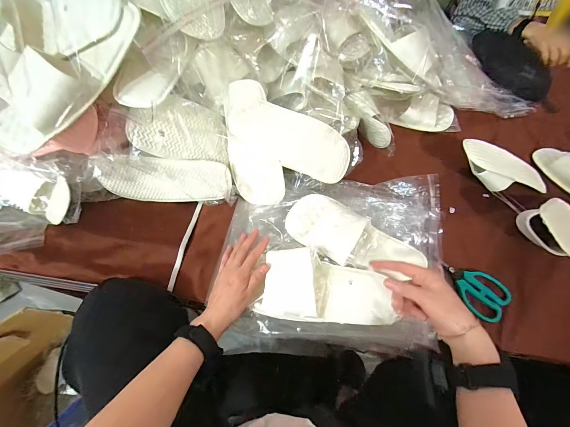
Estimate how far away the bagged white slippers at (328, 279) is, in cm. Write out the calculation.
Edges: (223, 248), (440, 248)
Actual span parallel to the image plane: about 39.2 cm
Span in the image = 440 - 223 = 217 px
Focal length: about 280 px
Distance = focal length * actual span / span in the image = 280 * 39.2 / 217 = 50.6 cm
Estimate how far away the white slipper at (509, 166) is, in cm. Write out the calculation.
Edges: (462, 142), (545, 193)
Actual span parallel to the image plane: about 21.0 cm
Span in the image = sqrt((545 - 462)^2 + (193 - 142)^2) = 97 px
Distance = focal length * actual span / span in the image = 280 * 21.0 / 97 = 60.6 cm
